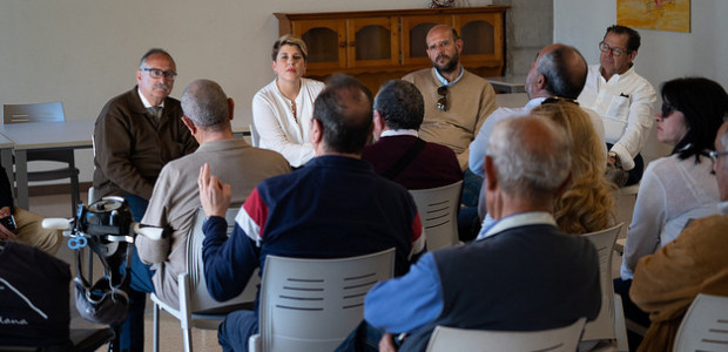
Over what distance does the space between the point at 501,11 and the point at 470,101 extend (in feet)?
12.2

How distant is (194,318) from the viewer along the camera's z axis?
2809 mm

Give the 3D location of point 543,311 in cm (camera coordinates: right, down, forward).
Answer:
(35, 27, 159)

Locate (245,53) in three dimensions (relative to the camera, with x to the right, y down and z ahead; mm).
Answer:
(-1133, -1178, 7734)

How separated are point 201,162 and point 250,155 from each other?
0.19 m

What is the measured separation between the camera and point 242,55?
25.3ft

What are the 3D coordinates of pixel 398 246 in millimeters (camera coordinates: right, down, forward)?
(96, 196, 2221)

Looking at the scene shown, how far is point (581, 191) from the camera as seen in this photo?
2424 millimetres

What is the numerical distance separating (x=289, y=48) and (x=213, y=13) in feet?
11.3

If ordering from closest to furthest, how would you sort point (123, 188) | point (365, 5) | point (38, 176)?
point (123, 188) < point (38, 176) < point (365, 5)

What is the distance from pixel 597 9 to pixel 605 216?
5.50 metres

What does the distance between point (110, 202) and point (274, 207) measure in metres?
0.44

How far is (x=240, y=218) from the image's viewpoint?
2.15 m

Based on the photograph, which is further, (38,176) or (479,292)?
(38,176)

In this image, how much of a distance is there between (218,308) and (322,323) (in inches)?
29.7

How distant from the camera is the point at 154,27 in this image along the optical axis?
24.2 ft

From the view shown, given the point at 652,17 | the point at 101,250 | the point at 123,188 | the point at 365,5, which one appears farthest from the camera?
the point at 365,5

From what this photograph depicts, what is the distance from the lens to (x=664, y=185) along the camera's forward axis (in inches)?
103

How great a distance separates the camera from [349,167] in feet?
7.02

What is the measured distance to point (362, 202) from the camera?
2111 mm

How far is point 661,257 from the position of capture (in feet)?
6.82

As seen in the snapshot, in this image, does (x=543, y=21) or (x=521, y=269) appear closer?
(x=521, y=269)
